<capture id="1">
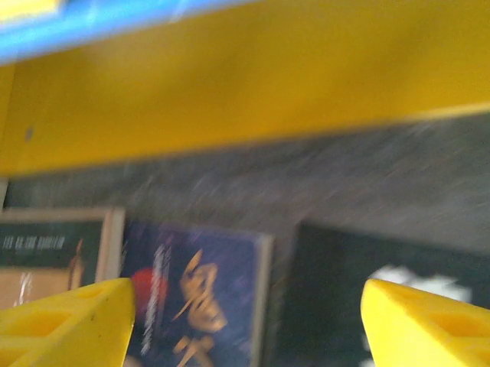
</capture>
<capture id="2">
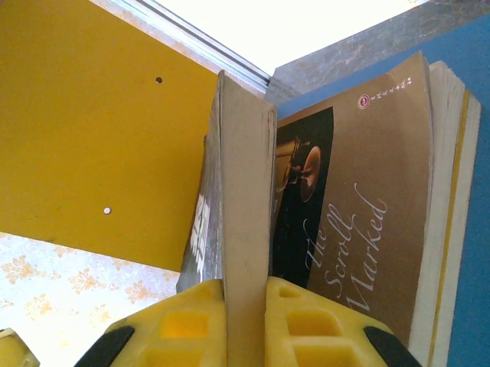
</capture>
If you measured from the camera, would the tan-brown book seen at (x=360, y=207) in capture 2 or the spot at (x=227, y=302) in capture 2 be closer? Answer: spot at (x=227, y=302) in capture 2
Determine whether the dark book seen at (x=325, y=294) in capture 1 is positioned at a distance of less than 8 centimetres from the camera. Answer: no
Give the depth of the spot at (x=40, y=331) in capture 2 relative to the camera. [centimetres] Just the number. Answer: 62.4
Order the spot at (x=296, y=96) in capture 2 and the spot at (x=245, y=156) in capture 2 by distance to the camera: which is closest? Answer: spot at (x=245, y=156) in capture 2
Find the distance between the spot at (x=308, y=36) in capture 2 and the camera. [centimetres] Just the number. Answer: 57.1
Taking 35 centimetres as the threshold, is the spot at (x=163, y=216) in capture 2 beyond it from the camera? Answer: no
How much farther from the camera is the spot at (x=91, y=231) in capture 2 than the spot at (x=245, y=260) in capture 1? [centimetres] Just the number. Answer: 6.9
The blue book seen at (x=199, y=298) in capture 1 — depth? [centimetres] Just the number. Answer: 18.8
